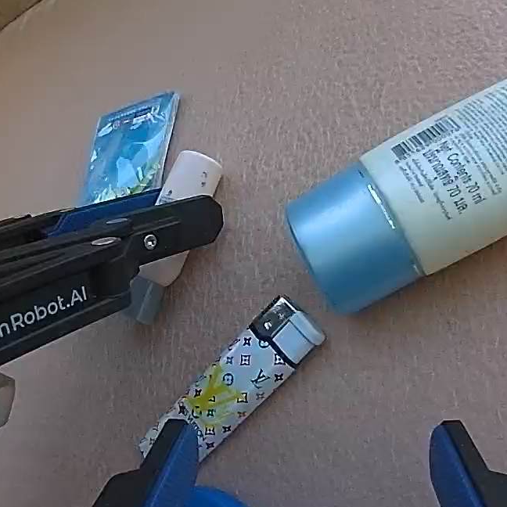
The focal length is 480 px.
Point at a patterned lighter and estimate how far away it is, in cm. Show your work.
Position in the image: (280, 339)
Edge pixels: (207, 368), (251, 411)
Span in pixels = sqrt((251 - 207)^2 + (411 - 368)^2) = 62 px
Physical span ≈ 2.2 cm
Depth = focal length * physical span / span in pixels = 480 * 2.2 / 62 = 17.0 cm
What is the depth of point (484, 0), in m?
0.172
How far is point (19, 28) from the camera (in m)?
0.392
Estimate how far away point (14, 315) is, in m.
0.095
